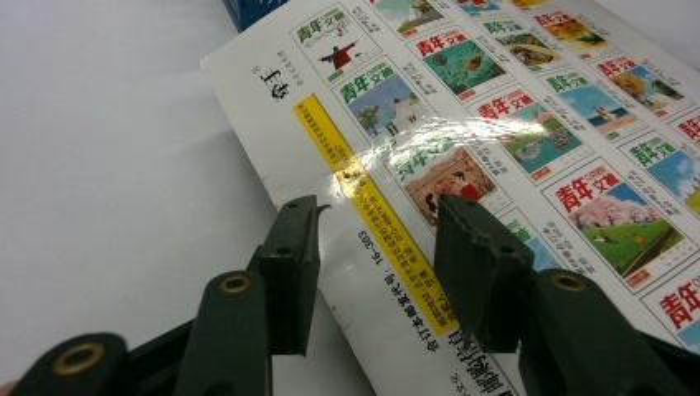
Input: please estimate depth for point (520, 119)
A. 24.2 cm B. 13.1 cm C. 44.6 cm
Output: B
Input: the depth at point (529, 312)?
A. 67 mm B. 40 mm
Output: A
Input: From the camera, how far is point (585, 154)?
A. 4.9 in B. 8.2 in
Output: A
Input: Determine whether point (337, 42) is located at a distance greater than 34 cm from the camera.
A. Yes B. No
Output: B
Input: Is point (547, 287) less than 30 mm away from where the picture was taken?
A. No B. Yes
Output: A
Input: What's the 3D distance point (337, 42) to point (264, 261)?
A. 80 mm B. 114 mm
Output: B
